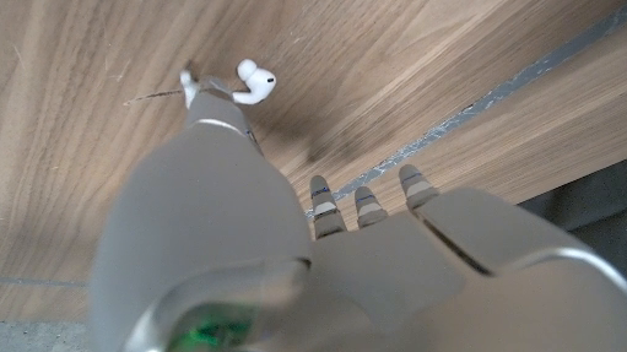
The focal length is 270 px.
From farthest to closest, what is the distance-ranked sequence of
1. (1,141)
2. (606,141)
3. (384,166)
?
(606,141), (384,166), (1,141)

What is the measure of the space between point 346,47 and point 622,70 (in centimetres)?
23.2

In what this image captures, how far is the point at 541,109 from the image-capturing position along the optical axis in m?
0.248

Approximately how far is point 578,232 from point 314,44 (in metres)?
0.438

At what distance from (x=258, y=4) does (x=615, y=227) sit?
1.587ft

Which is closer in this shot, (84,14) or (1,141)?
(84,14)

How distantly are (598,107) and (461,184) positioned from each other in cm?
13.0

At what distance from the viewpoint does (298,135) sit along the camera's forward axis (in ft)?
0.716

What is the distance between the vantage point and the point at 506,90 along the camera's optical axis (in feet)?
0.722

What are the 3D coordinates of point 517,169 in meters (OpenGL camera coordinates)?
(0.236, 0.007, -0.331)

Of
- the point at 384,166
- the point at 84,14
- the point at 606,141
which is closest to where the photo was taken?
the point at 84,14

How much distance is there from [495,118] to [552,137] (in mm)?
95

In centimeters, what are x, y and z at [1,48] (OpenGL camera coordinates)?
(-15.8, 5.9, -12.9)

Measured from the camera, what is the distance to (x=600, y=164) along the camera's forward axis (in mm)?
359

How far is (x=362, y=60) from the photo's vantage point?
0.175m

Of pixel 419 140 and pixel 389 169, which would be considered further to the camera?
pixel 389 169

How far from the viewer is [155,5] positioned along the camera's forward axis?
128 mm

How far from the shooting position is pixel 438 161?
0.935 ft

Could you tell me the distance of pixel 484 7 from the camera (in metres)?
0.162

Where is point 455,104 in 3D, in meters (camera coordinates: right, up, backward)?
(0.113, 0.053, -0.223)

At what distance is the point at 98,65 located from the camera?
5.72 inches

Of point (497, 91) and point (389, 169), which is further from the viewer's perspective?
point (389, 169)

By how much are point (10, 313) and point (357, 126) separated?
2.009 feet
